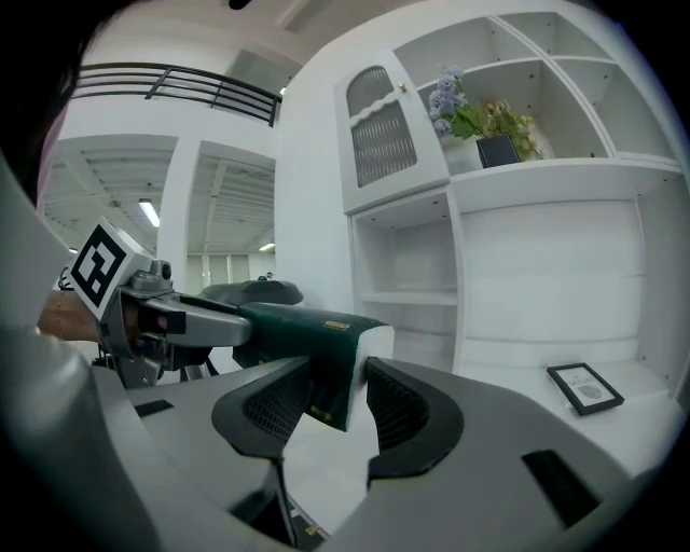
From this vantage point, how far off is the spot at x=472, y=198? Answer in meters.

The camera is 0.340 m from the spot at x=472, y=198.

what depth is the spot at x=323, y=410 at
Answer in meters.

Maybe 0.099 m.

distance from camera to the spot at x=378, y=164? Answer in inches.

Roughly 15.3 in from the viewpoint.

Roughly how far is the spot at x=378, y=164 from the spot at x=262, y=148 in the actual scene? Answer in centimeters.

Around 161.7 cm.

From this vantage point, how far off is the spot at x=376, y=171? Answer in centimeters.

Around 39.7 cm.

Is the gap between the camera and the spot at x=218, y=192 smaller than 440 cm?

Yes.

